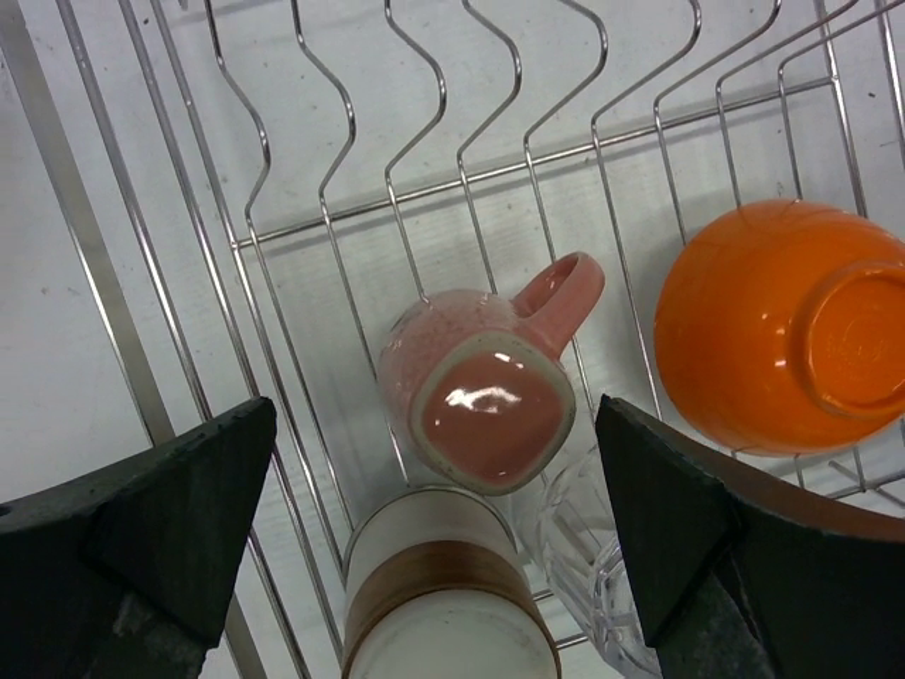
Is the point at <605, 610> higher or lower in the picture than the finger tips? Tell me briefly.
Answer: In the picture, the point at <605, 610> appears lower than the finger tips.
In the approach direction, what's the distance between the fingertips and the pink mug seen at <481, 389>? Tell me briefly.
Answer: 11 millimetres from the fingertips.
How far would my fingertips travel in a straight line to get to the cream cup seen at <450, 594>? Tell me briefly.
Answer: Looks like 54 millimetres.
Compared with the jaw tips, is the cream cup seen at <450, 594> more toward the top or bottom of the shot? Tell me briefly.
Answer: The cream cup seen at <450, 594> is nearer the bottom of the shot than the jaw tips.
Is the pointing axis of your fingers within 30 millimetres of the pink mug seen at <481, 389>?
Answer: Yes.
